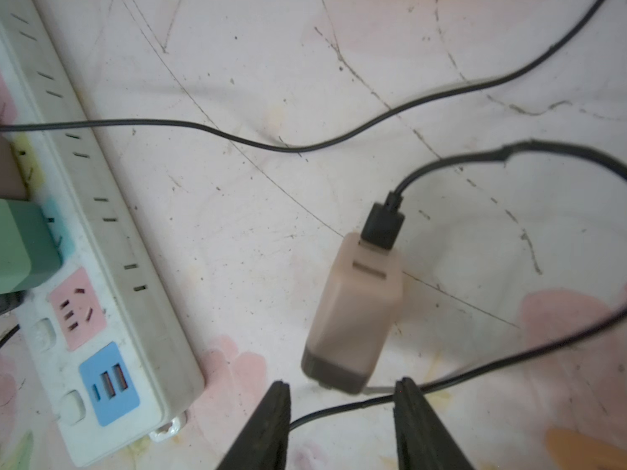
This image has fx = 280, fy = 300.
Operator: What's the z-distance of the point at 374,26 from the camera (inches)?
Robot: 5.4
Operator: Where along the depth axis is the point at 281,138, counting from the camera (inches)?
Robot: 6.1
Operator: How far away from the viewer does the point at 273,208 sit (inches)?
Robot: 6.2
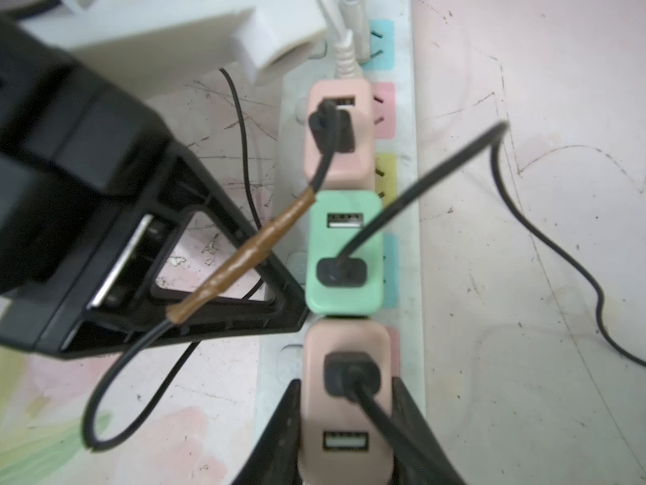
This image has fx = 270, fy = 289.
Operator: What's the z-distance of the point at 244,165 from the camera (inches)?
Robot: 7.3
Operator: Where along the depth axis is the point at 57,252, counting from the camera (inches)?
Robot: 3.0
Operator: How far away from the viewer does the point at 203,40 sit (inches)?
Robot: 3.4
